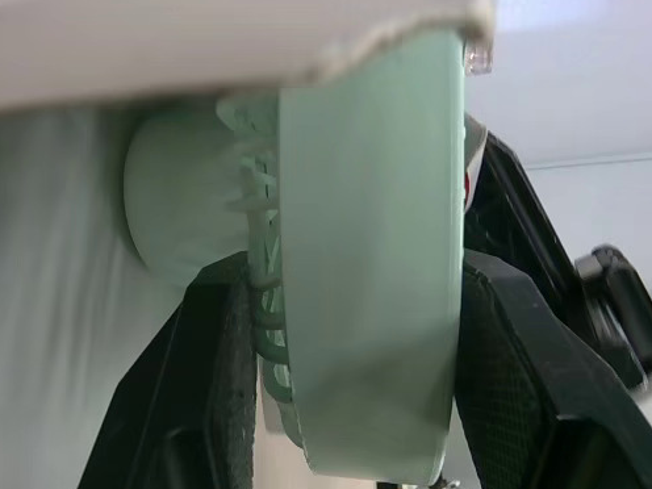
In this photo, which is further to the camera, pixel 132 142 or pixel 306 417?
pixel 132 142

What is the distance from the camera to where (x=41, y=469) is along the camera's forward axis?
9.5 cm

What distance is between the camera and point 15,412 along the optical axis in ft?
0.298

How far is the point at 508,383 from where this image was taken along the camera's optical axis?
64mm

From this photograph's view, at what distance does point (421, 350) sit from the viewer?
7.4 centimetres

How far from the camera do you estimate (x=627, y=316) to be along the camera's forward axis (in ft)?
0.501

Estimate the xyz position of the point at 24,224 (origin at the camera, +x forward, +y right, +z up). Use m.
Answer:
(0.097, -0.057, 0.004)

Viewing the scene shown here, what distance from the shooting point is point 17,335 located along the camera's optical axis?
0.093 metres

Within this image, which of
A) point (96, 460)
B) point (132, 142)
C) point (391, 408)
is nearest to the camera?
point (96, 460)

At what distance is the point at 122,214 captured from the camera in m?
0.131

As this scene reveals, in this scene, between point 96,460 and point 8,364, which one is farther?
point 8,364

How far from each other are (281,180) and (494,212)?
107mm

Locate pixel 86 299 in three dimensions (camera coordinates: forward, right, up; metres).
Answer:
(0.114, -0.053, -0.012)

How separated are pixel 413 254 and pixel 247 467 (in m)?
0.039

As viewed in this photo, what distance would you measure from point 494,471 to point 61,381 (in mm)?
82

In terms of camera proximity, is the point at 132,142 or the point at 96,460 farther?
the point at 132,142

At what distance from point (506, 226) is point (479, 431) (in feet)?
0.317

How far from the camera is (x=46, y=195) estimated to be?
0.342ft

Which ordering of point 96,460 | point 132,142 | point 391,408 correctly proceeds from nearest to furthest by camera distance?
point 96,460
point 391,408
point 132,142

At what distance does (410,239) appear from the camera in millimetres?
68

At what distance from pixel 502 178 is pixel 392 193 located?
0.328 ft

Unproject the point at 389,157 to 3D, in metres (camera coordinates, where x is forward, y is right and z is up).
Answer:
(0.066, 0.008, 0.011)
